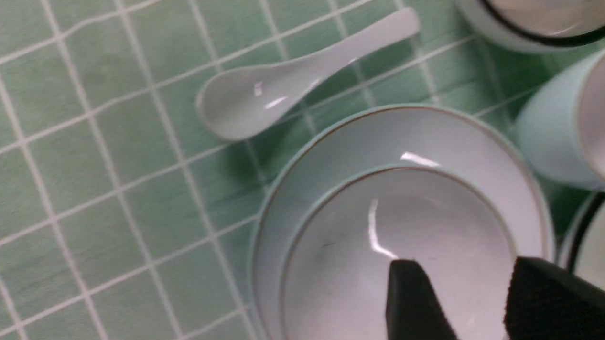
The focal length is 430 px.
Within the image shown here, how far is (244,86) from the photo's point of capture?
24.9 cm

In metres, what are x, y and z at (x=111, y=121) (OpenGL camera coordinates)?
(-0.110, 0.028, -0.255)

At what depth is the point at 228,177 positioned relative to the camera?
25.9cm

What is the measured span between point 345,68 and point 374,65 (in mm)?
19

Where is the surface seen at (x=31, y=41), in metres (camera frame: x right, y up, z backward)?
(-0.155, 0.073, -0.253)

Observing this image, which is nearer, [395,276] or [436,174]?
[395,276]

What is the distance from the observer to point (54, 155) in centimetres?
25.1

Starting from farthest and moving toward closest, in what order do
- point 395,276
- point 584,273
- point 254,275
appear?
1. point 584,273
2. point 254,275
3. point 395,276

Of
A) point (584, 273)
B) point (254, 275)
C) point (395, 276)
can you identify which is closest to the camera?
point (395, 276)

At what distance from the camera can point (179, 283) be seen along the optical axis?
0.836 feet

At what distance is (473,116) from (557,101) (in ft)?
0.194

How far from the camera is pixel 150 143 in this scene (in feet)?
0.840

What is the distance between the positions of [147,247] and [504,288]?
0.699 ft

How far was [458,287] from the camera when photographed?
0.860 feet

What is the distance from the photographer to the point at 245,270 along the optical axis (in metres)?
0.259

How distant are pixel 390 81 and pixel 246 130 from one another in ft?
0.314

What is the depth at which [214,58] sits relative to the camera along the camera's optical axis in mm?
261

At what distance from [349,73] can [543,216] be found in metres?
0.143

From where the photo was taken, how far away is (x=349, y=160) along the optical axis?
0.256 meters

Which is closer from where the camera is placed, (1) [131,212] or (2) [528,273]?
(2) [528,273]

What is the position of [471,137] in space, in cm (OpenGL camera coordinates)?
(10.0, 1.9, -25.5)

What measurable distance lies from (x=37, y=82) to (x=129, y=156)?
6.6 cm
